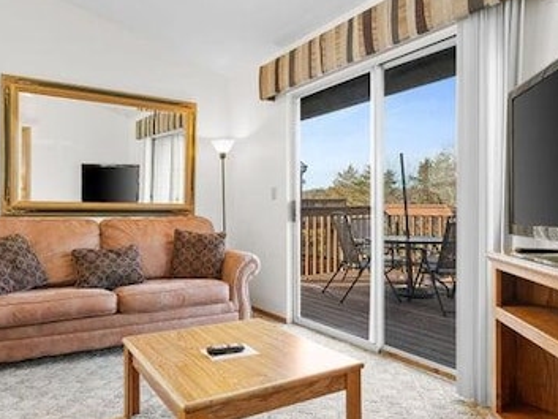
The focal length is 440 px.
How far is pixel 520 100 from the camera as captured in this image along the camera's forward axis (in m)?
2.02

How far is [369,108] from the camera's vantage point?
3.33 m

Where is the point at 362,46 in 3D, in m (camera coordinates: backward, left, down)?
(-2.99, -0.54, -1.08)

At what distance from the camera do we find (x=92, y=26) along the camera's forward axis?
369 cm

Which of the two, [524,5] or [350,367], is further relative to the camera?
[524,5]

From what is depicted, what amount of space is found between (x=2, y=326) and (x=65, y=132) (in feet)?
5.93

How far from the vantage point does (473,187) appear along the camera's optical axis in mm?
2418

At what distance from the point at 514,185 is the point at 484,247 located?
0.39m

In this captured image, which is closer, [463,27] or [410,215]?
[463,27]

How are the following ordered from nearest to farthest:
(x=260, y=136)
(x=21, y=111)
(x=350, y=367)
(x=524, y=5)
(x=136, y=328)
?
(x=350, y=367)
(x=524, y=5)
(x=136, y=328)
(x=21, y=111)
(x=260, y=136)

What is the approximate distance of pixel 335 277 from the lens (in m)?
4.42

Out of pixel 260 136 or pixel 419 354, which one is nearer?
pixel 419 354

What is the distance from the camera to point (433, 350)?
10.0 feet

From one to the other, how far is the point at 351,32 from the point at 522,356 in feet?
7.17

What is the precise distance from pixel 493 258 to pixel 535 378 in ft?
1.90

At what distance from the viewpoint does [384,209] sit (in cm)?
319

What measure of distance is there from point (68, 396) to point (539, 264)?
86.8 inches

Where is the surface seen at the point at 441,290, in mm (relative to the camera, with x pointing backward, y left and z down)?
(-4117, -1416, 717)

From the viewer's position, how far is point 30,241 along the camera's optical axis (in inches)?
118

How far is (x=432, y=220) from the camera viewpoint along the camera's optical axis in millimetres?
3537

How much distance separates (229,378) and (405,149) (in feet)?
7.19

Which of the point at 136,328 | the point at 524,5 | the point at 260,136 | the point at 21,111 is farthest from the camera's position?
the point at 260,136

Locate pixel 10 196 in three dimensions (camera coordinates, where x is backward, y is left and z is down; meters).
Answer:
(-3.26, 2.17, -0.10)
